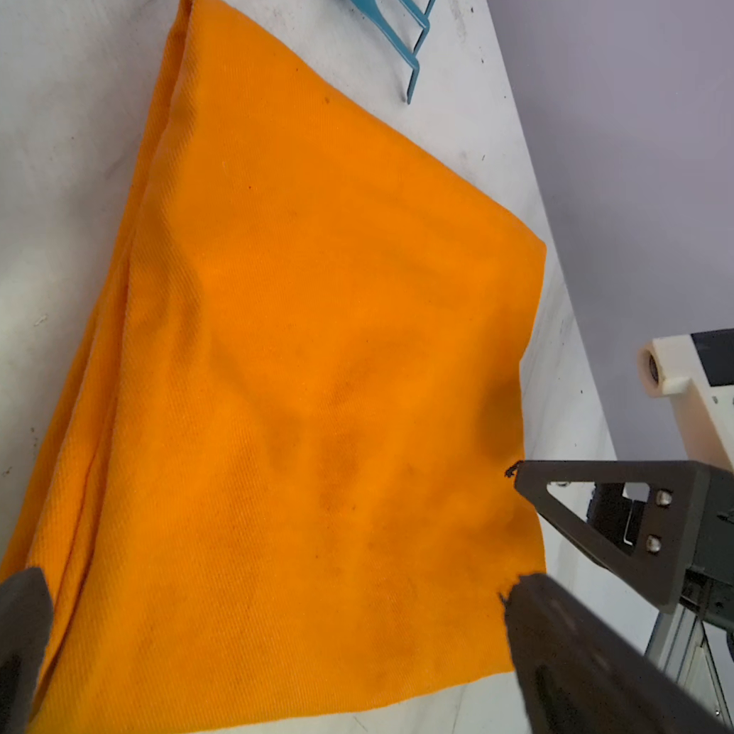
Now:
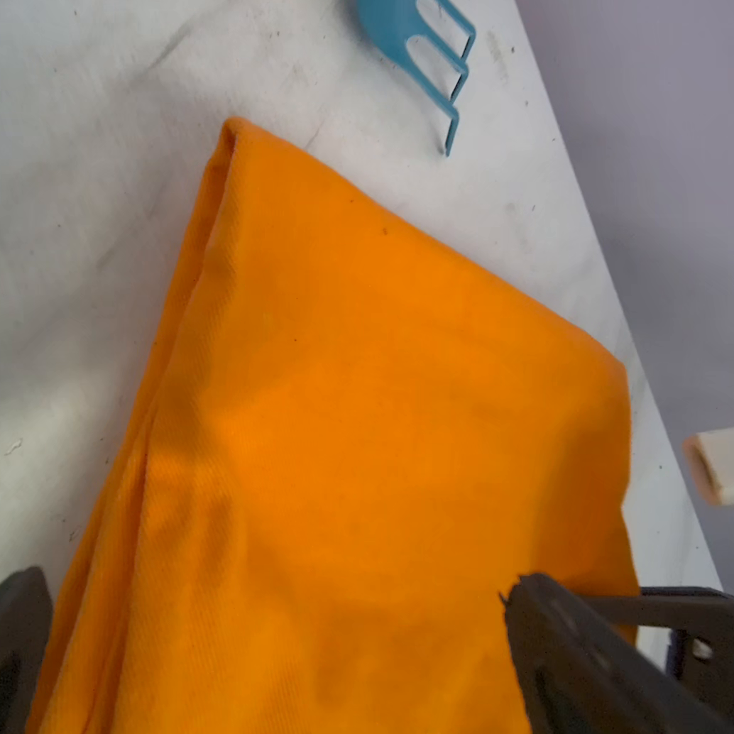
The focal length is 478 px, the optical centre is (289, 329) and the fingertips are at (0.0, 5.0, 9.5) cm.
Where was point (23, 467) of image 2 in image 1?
[48, 337]
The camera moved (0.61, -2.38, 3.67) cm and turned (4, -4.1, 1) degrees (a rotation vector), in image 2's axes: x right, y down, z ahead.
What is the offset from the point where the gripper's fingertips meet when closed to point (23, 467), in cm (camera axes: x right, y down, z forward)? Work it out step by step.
In image 1: (48, 337)
Lens distortion: small, but non-square pixels can throw off triangulation
Depth ~ 15.1 cm
Right of the camera ~ -8.4 cm
Down from the camera ~ 4.1 cm
From the fingertips = (right, down, depth) - fingertips = (-8.4, 4.1, 15.1) - (0.0, 5.0, 9.5) = (-8.4, -0.9, 5.6) cm
If I closed now, would that point be between the fingertips? no
